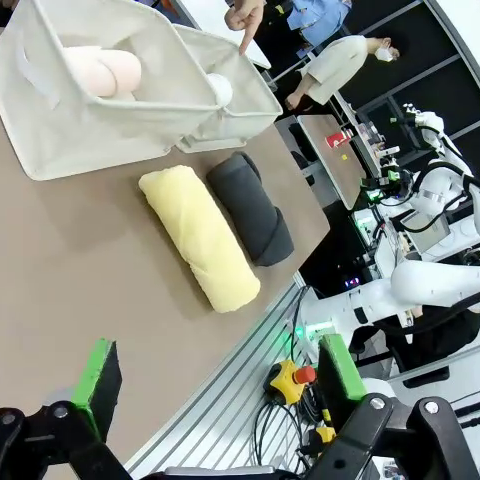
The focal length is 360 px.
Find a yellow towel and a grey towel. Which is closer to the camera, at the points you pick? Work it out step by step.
Yellow towel: pixel (198, 229), depth ≈ 48.4 cm
Grey towel: pixel (233, 180), depth ≈ 62.4 cm
Comparison: 48.4 < 62.4
Answer: yellow towel
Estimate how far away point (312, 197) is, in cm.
110.1
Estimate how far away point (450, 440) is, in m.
0.075
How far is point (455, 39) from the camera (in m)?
2.831
